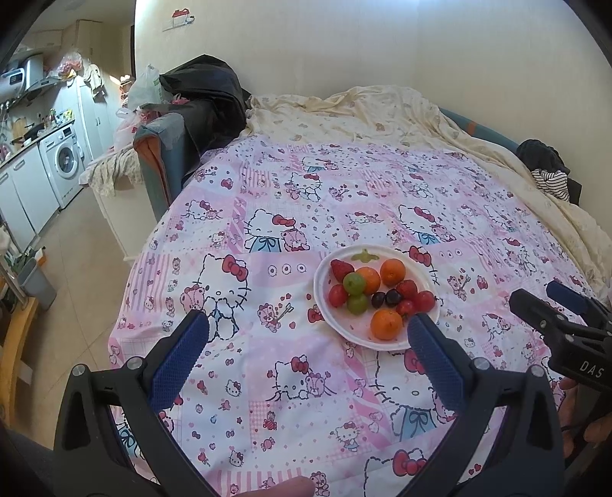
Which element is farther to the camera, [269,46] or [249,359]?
[269,46]

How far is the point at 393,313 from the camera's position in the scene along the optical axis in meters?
0.292

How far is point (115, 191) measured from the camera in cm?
54.9

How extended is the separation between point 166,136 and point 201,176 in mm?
131

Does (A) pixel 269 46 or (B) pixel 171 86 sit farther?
(A) pixel 269 46

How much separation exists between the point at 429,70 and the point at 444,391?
6.679 feet

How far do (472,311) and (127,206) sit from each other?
1.022m

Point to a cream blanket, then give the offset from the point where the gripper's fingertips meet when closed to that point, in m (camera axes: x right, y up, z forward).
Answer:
(363, 115), offset (0.336, 0.809, 1.090)

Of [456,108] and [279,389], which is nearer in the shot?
[279,389]

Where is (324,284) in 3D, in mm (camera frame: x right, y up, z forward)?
(25, -59, 349)

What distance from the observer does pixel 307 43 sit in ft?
3.783

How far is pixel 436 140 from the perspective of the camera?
101.0 centimetres

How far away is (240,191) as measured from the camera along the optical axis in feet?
1.620

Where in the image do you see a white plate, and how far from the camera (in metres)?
[321,279], 0.349 metres

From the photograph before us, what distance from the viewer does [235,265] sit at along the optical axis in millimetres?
336

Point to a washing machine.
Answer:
(63,164)

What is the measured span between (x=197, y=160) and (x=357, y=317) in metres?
0.535

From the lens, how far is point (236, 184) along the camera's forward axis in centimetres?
50.0

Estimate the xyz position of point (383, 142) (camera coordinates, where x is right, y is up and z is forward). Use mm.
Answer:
(348, 472, 968)

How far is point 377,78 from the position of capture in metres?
1.375

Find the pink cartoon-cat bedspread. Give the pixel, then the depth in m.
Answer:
[298,199], 0.520 m
